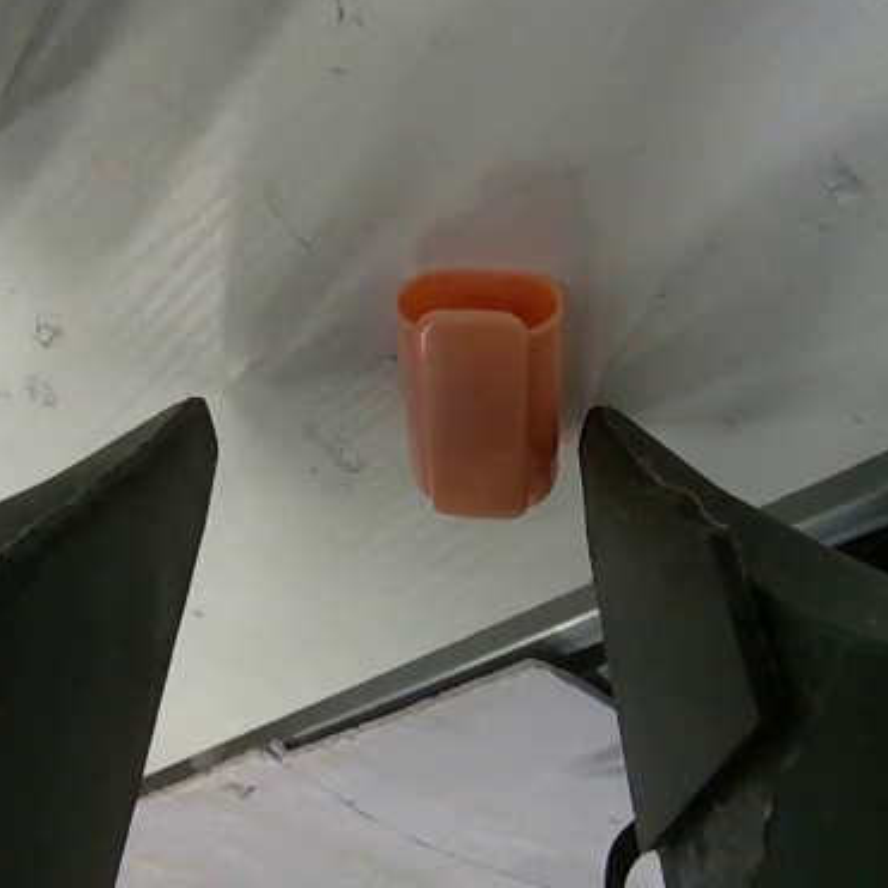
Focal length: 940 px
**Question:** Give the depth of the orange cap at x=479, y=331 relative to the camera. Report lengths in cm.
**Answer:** About 12.8 cm

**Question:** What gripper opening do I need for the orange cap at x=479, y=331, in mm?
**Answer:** About 22 mm

